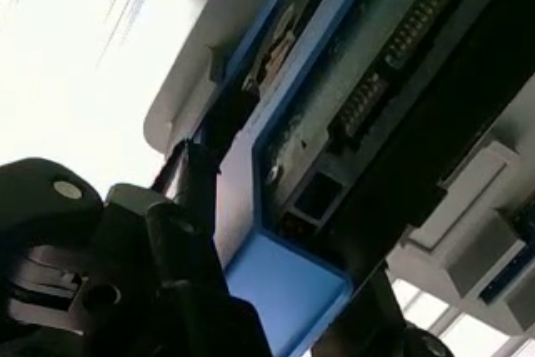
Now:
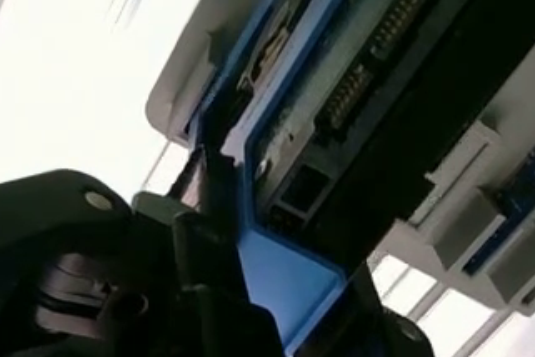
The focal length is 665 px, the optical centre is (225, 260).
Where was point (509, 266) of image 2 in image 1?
[528, 293]
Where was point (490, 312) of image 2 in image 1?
[507, 338]
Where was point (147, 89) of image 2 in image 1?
[146, 105]
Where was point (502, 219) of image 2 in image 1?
[522, 244]
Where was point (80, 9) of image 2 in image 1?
[74, 21]
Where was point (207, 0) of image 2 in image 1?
[209, 12]
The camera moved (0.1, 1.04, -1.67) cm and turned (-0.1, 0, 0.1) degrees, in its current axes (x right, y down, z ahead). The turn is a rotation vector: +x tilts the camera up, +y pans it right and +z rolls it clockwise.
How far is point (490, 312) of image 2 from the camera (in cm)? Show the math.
In image 1: (507, 338)
Lens distortion: small
With the camera's turn undone = (507, 338) rotated by (0.1, 0, -0.1) degrees = (507, 336)
Shift in y = 336 - 312 = 24 px
Pixels from centre = 336 - 260 = 76 px
Depth = (focal length * move down - pixels from centre * move ahead) / shift = (665 * 1.04 - 76 * (-1.67)) / 24 = (691.6 - (-126.92)) / 24 = 818.52 / 24 = 34.1 cm
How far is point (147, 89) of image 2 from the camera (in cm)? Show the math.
In image 1: (146, 105)
Lens distortion: small
With the camera's turn undone = (146, 105) rotated by (0.1, 0, -0.1) degrees = (146, 104)
Shift in y = 104 - 89 = 15 px
Pixels from centre = 104 - 260 = -156 px
Depth = (focal length * move down - pixels from centre * move ahead) / shift = (665 * 1.04 - (-156) * (-1.67)) / 15 = (691.6 - 260.52) / 15 = 431.08 / 15 = 28.7 cm
